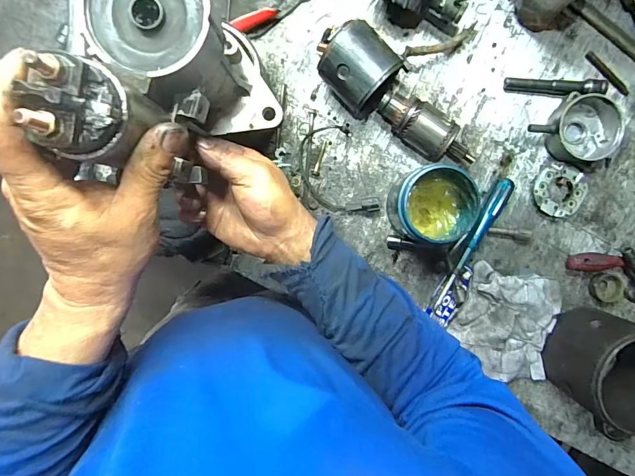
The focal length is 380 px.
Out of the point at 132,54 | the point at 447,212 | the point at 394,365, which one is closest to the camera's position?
the point at 132,54

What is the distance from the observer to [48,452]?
0.289m

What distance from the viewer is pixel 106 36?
0.260 metres

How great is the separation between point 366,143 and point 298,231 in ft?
0.698

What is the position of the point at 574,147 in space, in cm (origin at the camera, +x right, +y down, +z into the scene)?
(35.0, -12.2, 50.1)

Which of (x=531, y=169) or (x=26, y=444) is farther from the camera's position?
(x=531, y=169)

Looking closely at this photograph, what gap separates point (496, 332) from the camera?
501 mm

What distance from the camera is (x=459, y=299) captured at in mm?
502

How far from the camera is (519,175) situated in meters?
0.511

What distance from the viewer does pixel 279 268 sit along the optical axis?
364 millimetres

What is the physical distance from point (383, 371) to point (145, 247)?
0.784 ft

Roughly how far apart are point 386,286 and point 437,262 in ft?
0.568

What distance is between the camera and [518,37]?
0.493 metres

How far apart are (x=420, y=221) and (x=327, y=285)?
0.625 feet

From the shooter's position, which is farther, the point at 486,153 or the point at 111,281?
the point at 486,153

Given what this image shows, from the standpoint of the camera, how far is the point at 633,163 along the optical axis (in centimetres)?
50.5

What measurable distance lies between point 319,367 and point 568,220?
40.8cm

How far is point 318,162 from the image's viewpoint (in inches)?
20.09

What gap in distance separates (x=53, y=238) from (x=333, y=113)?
364 millimetres

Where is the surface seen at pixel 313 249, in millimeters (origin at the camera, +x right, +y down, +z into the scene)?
(-3, 11, 356)

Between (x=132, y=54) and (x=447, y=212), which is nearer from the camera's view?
(x=132, y=54)

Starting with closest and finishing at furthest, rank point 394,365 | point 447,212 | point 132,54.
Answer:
point 132,54 → point 394,365 → point 447,212

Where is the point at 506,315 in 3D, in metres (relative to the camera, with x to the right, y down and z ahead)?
(0.257, 0.105, 0.504)
